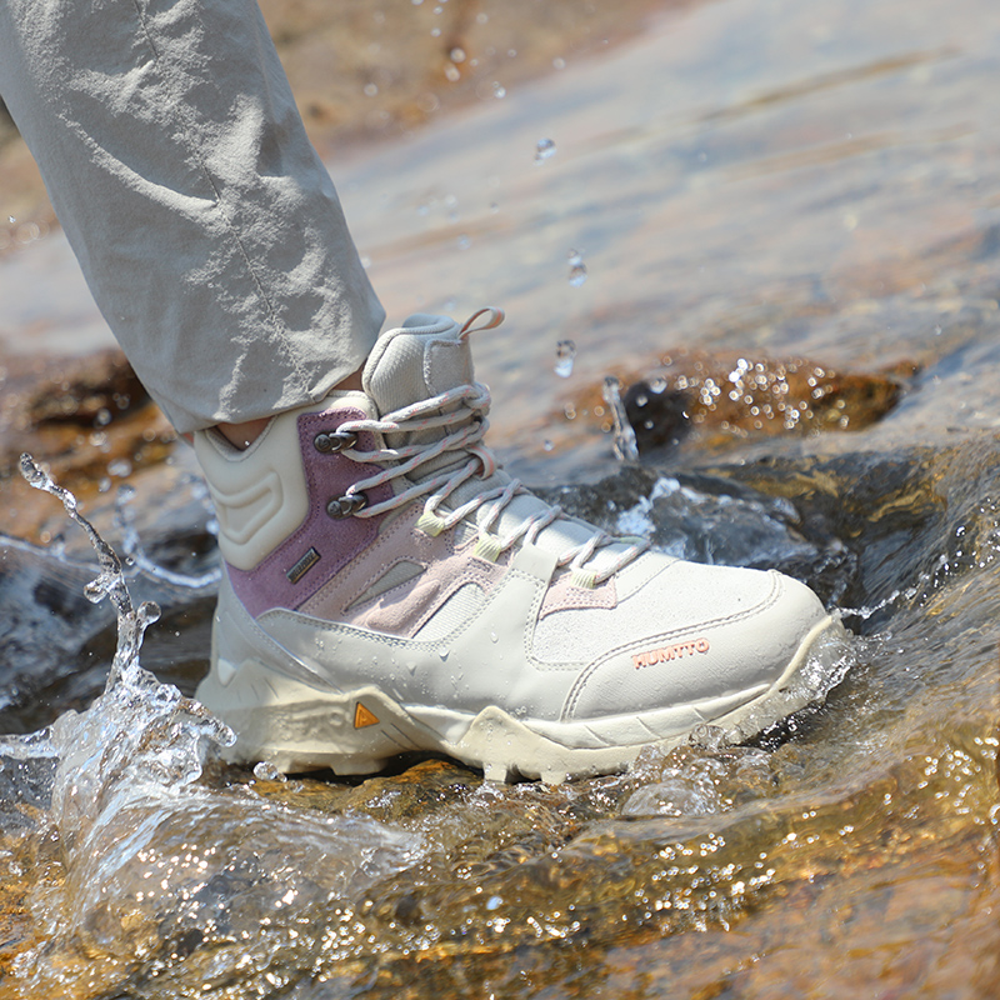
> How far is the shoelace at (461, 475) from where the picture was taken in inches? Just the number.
29.1
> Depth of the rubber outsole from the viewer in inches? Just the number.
28.4
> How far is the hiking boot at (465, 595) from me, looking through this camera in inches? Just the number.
28.7
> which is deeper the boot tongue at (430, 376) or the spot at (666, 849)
boot tongue at (430, 376)
